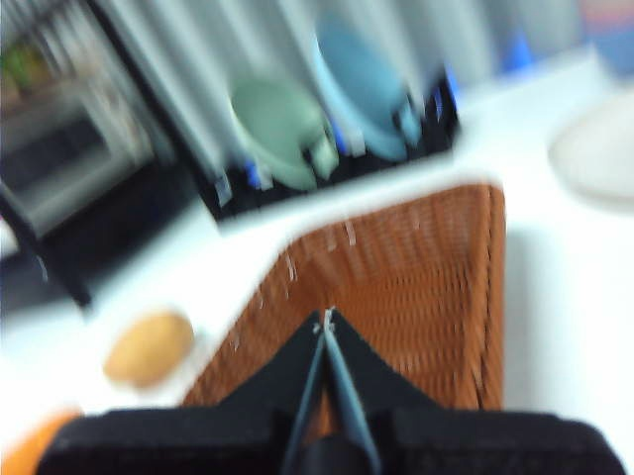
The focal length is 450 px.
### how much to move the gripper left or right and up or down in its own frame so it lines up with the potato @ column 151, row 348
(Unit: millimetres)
Left: 158 millimetres; down: 170 millimetres

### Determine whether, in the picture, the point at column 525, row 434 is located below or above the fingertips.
Below

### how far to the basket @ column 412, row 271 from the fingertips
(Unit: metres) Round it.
0.28 metres

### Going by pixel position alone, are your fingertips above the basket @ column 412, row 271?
Nope

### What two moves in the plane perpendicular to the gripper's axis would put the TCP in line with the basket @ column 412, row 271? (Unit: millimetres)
Right: 76 millimetres; down: 97 millimetres

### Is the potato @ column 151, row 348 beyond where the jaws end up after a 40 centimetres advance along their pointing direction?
Nope

